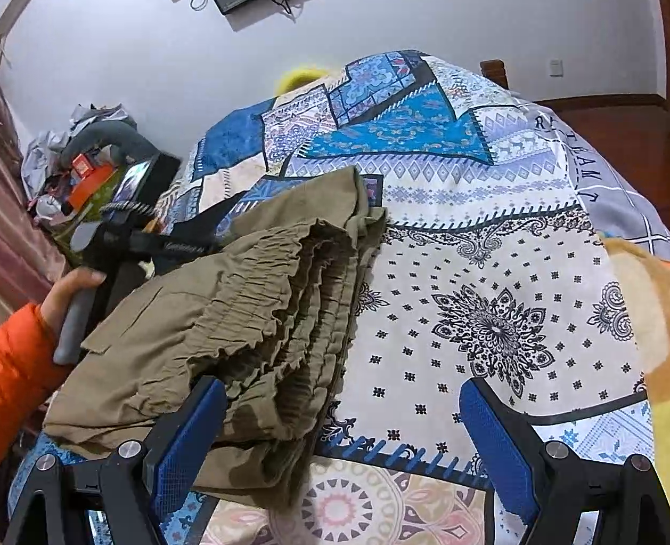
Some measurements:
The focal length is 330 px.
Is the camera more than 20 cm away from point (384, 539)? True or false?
False
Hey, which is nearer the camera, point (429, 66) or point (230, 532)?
I'd say point (230, 532).
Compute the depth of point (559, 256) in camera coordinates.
23.0 cm.
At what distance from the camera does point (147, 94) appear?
Maybe 131.5 cm.
